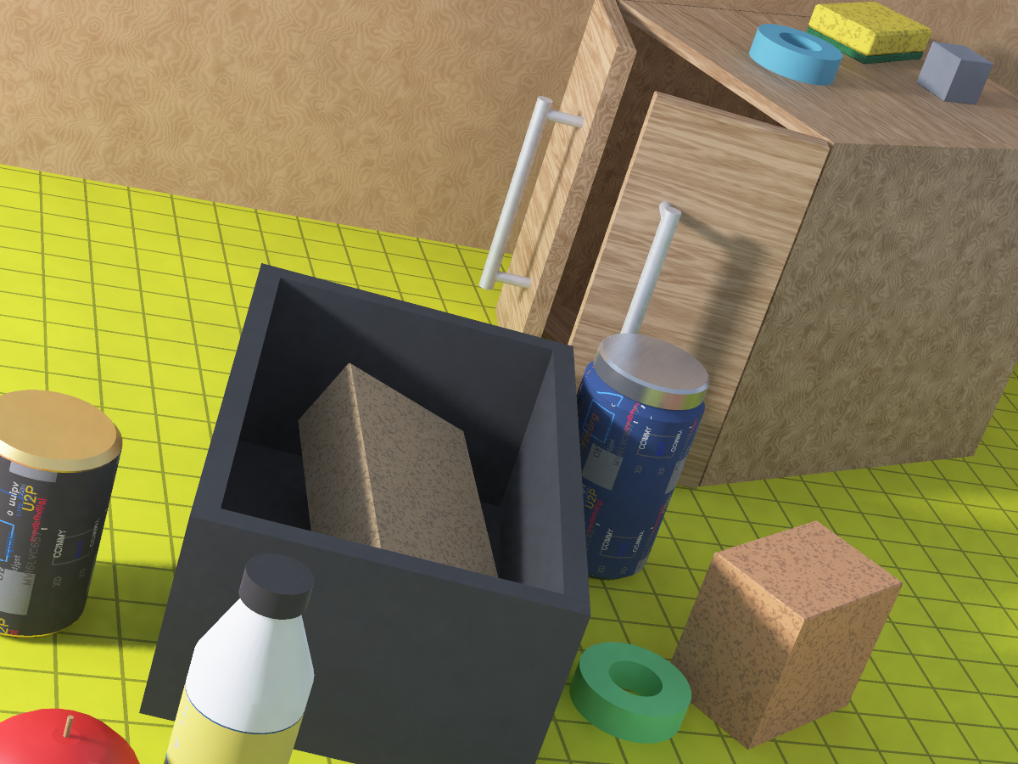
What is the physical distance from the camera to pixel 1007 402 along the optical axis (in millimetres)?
1666

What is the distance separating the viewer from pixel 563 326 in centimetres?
151.6

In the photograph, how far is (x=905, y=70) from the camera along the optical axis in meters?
1.470

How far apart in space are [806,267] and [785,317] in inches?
1.52

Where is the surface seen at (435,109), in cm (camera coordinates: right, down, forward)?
(-5.8, -21.7, 155.5)

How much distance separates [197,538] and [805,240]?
20.59 inches

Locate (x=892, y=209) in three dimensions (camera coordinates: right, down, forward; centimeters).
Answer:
(26.0, -11.7, 132.3)

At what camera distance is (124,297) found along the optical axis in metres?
1.367

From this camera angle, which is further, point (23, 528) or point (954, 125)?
point (954, 125)

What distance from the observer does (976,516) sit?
4.774 feet

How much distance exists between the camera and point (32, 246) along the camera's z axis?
139.4 centimetres

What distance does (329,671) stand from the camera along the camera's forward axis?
0.968 m

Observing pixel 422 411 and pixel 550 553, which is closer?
pixel 550 553

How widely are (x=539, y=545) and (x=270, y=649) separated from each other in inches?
10.63

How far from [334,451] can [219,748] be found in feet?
0.975

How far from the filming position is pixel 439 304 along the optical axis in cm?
150.8

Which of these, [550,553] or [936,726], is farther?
[936,726]

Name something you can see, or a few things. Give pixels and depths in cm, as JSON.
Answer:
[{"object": "box", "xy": [782, 631], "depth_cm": 107.6}, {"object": "block", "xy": [954, 73], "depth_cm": 141.5}]
